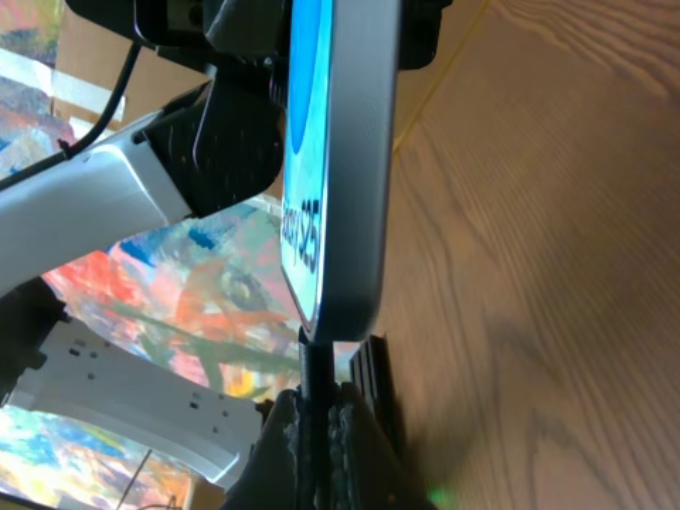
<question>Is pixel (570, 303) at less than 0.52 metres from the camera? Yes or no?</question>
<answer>Yes.</answer>
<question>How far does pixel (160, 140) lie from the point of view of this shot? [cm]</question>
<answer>About 22.9 centimetres.</answer>
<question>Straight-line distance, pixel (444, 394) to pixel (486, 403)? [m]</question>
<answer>About 0.063 metres.</answer>
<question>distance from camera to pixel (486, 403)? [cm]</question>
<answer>About 39.9 centimetres.</answer>
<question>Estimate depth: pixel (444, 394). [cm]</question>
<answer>About 45.8 centimetres.</answer>
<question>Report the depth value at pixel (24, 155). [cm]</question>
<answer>About 82.5 centimetres.</answer>
